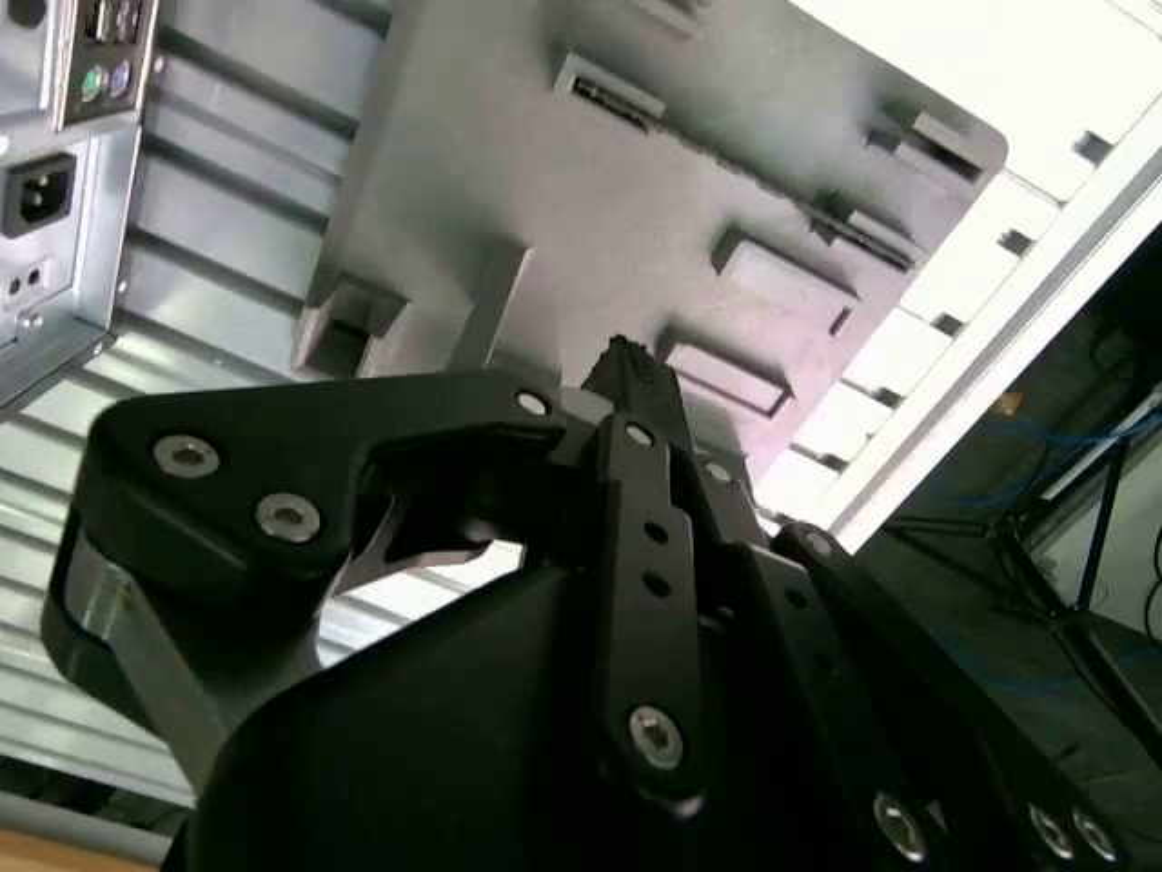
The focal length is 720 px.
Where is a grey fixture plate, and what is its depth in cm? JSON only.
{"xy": [478, 158], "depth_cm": 26.5}
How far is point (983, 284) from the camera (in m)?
0.290
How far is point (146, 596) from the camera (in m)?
0.073
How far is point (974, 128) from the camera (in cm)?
25.4
